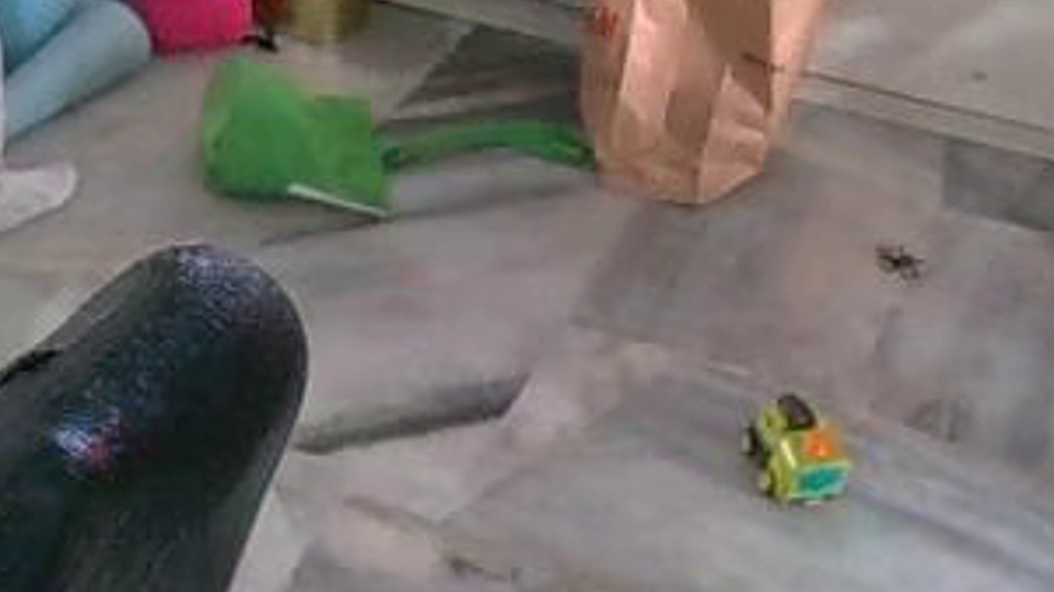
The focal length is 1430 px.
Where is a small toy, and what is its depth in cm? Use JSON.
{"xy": [793, 446], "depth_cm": 118.2}
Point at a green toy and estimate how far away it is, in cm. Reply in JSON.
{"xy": [271, 134], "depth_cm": 143.7}
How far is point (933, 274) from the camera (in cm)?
149.3
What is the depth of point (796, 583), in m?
1.132
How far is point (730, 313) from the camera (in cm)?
140.4
